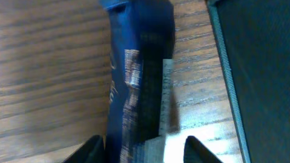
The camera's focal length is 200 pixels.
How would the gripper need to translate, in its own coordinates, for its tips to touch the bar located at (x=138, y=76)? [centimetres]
0.1 cm left; 4.2 cm up; 0.9 cm back
